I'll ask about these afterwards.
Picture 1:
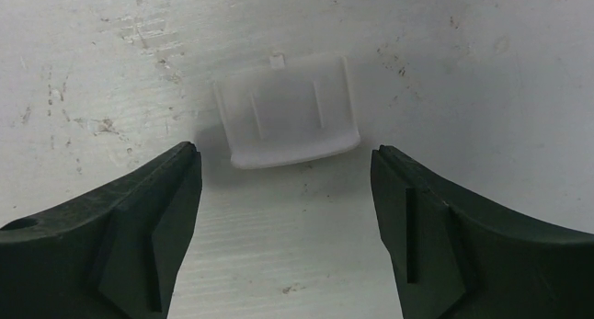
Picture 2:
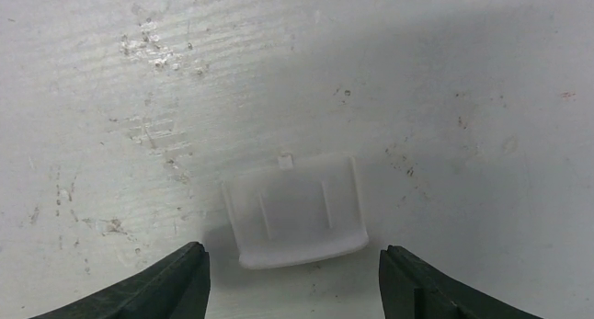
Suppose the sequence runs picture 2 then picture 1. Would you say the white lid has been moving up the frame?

yes

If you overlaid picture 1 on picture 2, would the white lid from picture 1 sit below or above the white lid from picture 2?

above

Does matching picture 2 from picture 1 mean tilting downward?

no

